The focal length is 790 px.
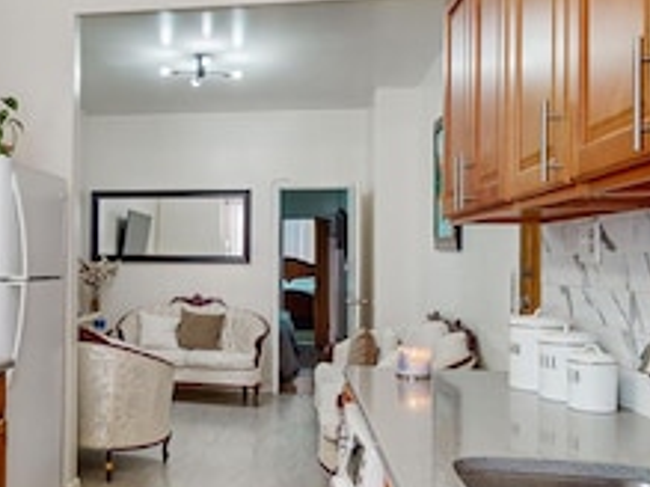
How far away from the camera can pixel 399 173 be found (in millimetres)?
6141

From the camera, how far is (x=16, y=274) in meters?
2.93

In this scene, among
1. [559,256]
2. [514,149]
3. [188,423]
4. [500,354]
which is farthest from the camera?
[188,423]

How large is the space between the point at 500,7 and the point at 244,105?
4.92 m

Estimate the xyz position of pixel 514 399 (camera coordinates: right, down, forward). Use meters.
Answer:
(0.49, 0.43, 2.29)

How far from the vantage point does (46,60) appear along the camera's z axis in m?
3.70

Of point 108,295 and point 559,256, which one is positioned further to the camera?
point 108,295

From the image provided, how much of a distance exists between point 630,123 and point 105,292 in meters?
6.26

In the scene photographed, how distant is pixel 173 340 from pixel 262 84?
2229 mm

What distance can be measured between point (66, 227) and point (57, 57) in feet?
2.81

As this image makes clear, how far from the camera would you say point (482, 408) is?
84.0 inches

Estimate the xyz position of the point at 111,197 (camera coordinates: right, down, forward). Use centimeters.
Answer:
(-202, -43, 712)

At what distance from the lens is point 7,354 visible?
287 cm

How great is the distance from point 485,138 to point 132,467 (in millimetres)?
3043

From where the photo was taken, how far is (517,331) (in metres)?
2.51

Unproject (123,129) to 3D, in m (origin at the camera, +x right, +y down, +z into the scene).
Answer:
(-1.91, -1.07, 7.15)

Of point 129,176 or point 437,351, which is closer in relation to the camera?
point 437,351

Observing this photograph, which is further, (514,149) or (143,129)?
(143,129)

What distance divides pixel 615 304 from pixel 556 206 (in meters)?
0.43

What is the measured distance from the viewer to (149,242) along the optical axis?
7096mm

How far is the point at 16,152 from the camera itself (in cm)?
370

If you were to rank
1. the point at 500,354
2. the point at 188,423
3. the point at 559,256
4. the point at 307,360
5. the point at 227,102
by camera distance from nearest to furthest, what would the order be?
the point at 559,256 → the point at 500,354 → the point at 188,423 → the point at 227,102 → the point at 307,360

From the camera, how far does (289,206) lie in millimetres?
8523
